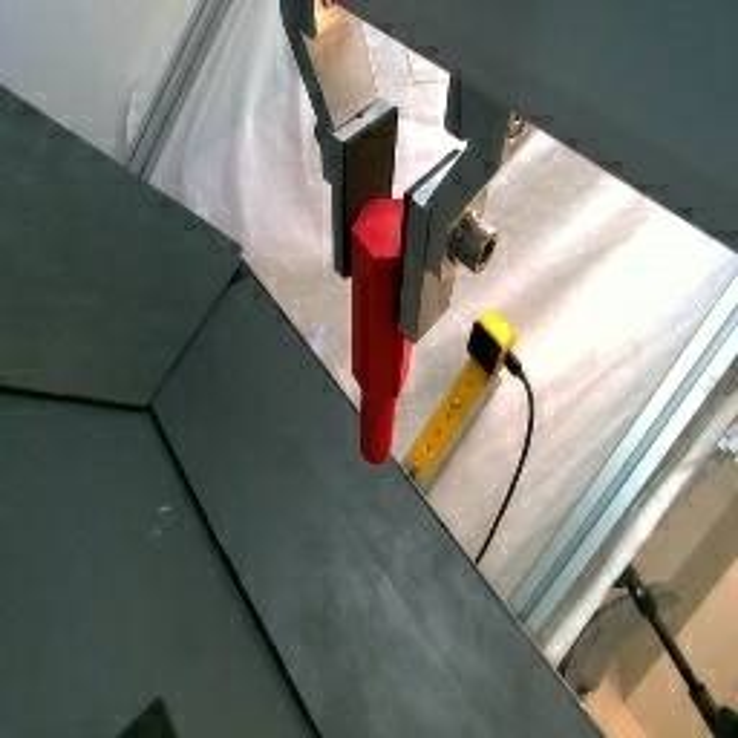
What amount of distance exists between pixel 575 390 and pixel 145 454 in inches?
19.41

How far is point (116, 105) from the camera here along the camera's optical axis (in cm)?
92.2

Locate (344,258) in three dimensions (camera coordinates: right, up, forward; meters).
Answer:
(-0.005, 0.027, 0.144)

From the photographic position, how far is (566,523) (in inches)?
19.65

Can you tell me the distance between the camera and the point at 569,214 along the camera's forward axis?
0.558 meters

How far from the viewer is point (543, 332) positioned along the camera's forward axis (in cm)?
55.6

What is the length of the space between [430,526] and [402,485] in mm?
47

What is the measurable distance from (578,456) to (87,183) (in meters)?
0.587

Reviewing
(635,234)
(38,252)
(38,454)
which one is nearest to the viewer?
(38,454)

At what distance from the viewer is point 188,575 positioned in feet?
1.373

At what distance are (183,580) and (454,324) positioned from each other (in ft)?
1.285

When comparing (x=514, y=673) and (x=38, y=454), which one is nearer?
(x=38, y=454)

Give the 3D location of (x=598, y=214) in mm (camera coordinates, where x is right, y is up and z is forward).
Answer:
(291, 144, 547)

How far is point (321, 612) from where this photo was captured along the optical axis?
1.439 ft

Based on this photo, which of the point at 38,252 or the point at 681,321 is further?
the point at 681,321

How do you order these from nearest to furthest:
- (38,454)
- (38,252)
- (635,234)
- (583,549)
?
1. (38,454)
2. (38,252)
3. (583,549)
4. (635,234)

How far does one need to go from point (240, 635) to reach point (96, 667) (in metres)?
0.132

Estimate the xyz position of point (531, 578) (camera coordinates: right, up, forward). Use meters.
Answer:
(0.192, -0.173, 0.502)

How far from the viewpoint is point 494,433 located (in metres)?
0.566

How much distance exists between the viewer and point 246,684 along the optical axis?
1.248 ft

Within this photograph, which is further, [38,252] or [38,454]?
[38,252]

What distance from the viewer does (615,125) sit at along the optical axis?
61 mm

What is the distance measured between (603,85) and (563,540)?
50.4 centimetres
